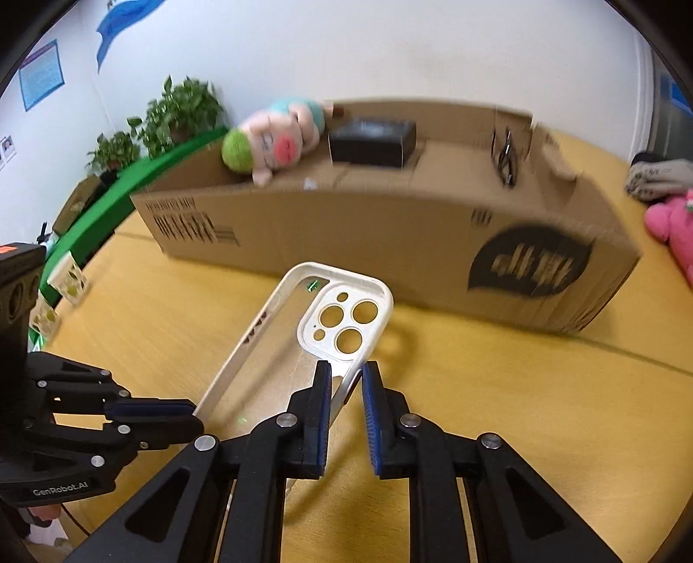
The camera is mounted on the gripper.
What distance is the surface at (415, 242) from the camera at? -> The depth is 14.1 centimetres.
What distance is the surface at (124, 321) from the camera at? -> The depth is 22.8 centimetres.
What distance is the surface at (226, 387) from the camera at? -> The depth is 14.4 centimetres.
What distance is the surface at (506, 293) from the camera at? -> The depth is 13.9 centimetres.
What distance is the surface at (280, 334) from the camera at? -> The depth is 18.1 centimetres.
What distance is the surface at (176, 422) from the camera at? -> The depth is 11.3 centimetres.
